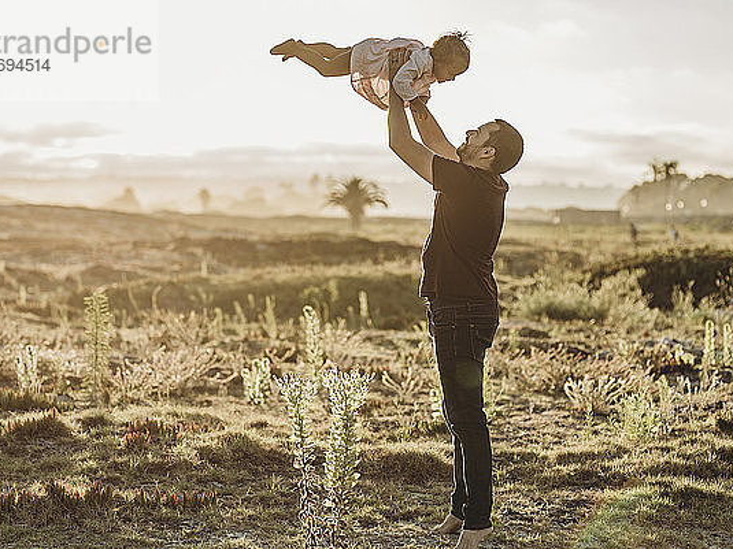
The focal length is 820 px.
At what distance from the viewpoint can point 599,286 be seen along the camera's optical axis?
21.8 m

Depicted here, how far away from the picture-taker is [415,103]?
14.7ft

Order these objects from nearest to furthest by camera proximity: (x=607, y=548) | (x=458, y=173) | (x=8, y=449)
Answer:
(x=458, y=173)
(x=607, y=548)
(x=8, y=449)

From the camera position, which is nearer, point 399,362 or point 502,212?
point 502,212

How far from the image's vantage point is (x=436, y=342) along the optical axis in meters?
4.56

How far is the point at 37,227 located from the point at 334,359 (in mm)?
45802

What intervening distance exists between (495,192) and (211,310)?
1698 cm

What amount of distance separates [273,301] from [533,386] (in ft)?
36.0

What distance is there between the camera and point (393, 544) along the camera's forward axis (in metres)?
5.42

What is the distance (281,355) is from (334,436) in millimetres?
9069

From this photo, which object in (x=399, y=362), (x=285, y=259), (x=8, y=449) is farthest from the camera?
(x=285, y=259)

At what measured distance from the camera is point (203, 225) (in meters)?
72.5

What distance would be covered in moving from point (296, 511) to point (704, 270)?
1745 centimetres

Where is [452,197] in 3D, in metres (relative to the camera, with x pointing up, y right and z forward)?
(0.40, 0.45, 4.30)

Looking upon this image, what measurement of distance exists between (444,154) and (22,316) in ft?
49.6

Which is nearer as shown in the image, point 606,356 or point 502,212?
point 502,212

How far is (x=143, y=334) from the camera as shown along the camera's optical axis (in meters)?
14.1

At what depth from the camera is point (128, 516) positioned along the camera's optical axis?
19.2 feet

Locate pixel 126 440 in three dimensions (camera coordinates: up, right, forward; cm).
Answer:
(-156, -226, 771)

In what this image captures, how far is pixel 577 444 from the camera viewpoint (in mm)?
7989

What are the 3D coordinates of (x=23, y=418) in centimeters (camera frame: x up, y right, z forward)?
(-148, -351, 841)

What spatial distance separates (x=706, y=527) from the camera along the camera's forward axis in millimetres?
5693

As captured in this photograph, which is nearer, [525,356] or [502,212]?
[502,212]
